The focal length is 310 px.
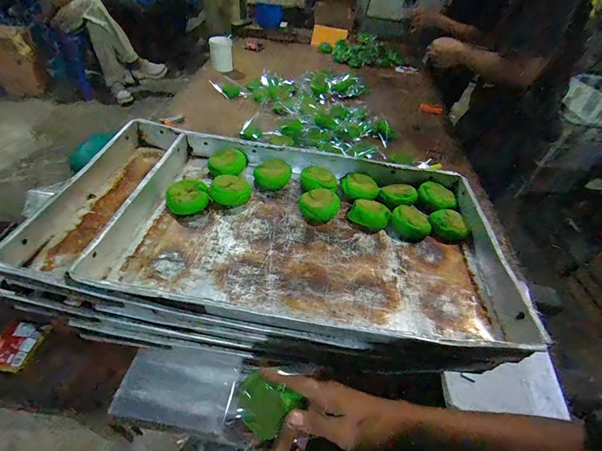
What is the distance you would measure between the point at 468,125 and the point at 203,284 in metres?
1.175

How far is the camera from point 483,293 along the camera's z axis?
0.505 meters

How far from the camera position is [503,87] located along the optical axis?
1.074 meters

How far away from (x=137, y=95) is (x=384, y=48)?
6.230 ft

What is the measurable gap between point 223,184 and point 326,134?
0.578 m

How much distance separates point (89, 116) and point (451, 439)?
2.849m

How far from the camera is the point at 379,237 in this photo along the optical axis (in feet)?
1.906

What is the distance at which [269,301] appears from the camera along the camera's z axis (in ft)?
1.499

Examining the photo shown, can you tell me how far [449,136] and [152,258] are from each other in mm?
1456

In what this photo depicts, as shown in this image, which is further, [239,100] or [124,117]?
[124,117]

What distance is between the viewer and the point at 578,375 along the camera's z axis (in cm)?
59.8

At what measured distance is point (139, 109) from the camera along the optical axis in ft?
8.035

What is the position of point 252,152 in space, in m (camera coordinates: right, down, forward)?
(-0.108, -0.162, 0.679)

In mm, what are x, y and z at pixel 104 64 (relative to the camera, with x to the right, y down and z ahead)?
(-1435, -1170, 2239)

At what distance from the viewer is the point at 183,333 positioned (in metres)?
0.451

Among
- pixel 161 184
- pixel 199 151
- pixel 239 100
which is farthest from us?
pixel 239 100

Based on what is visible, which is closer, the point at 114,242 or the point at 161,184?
the point at 114,242

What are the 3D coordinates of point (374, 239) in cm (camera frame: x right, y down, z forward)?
(13.8, 2.5, 57.7)

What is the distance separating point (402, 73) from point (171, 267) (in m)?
1.714

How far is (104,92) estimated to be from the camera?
232.3 cm

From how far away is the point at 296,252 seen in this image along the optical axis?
0.534 meters

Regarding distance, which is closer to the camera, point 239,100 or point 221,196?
point 221,196

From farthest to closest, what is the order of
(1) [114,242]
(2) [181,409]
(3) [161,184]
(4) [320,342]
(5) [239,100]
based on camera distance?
(5) [239,100] → (3) [161,184] → (2) [181,409] → (1) [114,242] → (4) [320,342]
